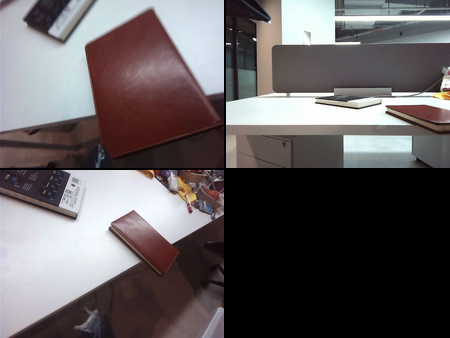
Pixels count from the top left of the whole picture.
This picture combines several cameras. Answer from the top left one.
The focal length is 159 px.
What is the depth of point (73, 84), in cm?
32.6
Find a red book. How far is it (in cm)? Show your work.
Pixel: (147, 87)
Edges: (97, 116), (186, 66)
Size in pixels = √((186 - 97)² + (116 - 66)²) = 102 px
Physical size ≈ 14.4 cm
Depth = focal length × physical size / size in pixels = 159 × 14.4 / 102 = 22.4 cm
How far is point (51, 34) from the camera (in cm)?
39.9
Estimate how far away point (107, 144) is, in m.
0.215
